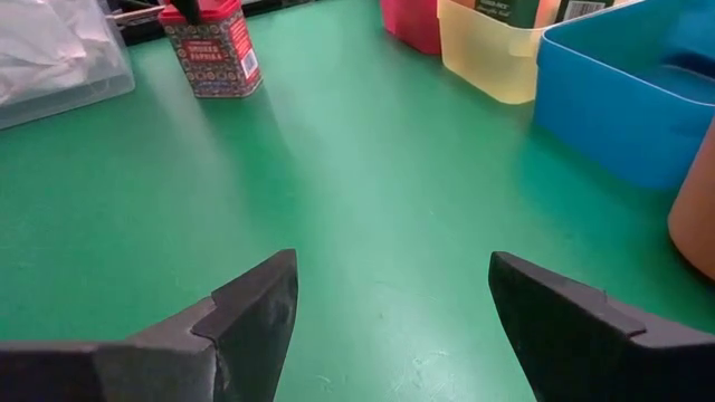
1. Distance from camera to pixel 20,49 minus distance to pixel 324,299: what is it, in m?
0.132m
2. Is pixel 221,195 nearer to the camera than pixel 520,332, or the other way round?
pixel 520,332
3. How far does pixel 236,158 lie from the point of view of this shot, in m?
0.294m
